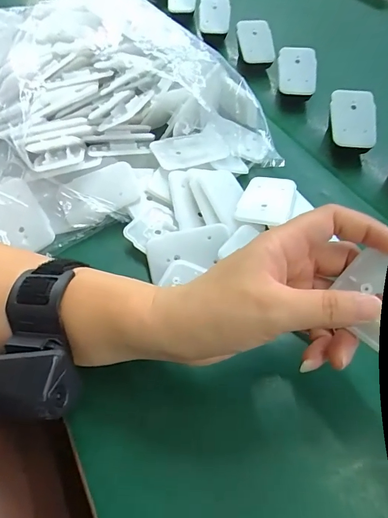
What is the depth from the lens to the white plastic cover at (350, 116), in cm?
38.3
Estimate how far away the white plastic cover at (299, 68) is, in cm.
44.8
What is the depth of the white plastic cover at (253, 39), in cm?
51.4
